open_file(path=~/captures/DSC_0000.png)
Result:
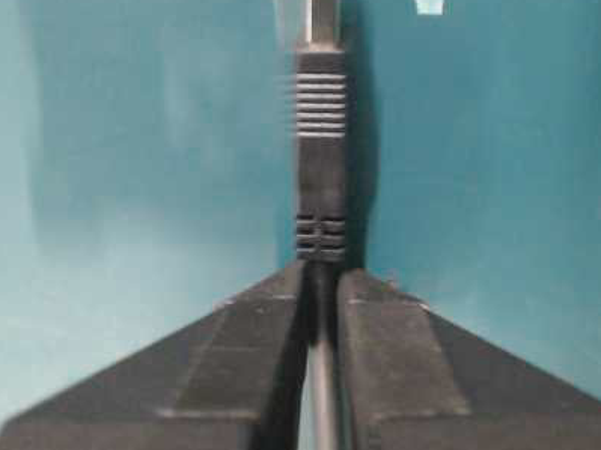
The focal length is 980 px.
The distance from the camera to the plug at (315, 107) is 6 inches.
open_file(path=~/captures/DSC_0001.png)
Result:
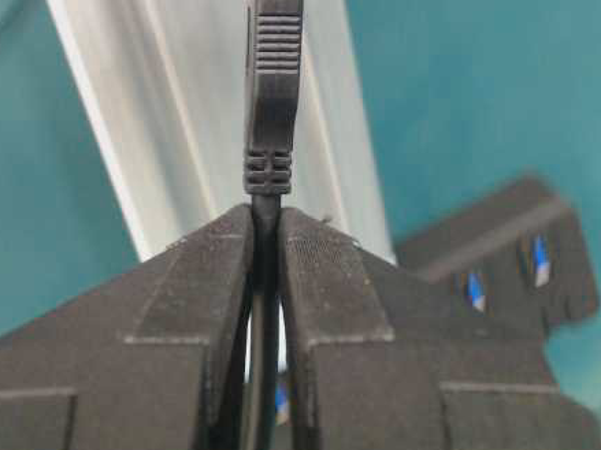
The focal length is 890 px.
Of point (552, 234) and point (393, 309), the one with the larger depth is point (552, 234).
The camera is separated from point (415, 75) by 9 inches.
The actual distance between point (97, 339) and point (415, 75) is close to 6 inches.
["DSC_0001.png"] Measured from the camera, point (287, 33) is 6 inches away.
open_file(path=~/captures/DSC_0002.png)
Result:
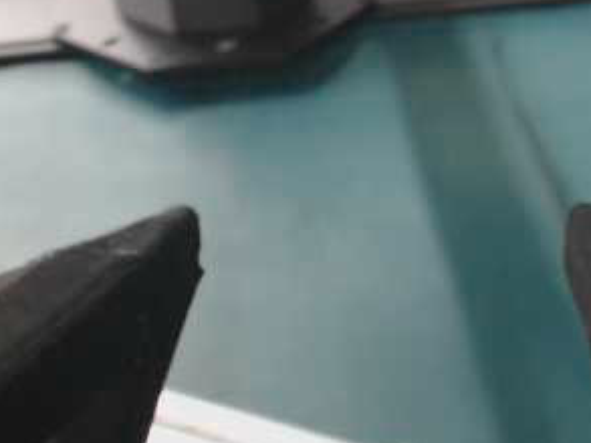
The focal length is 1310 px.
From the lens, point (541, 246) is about 25 inches away.
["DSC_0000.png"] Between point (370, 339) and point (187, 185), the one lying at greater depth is point (187, 185).
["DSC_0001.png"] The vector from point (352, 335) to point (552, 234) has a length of 7 inches.
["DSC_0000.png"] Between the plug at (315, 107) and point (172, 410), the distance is 3 inches.
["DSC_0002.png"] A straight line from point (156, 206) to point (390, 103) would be 6 inches long.
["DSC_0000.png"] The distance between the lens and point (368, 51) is 6 inches.
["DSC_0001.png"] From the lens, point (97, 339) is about 3 inches away.
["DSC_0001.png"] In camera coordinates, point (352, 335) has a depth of 3 inches.
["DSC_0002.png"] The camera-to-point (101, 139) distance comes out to 29 inches.
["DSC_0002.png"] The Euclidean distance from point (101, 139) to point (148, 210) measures 3 inches.
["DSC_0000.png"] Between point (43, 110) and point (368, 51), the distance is 2 inches.
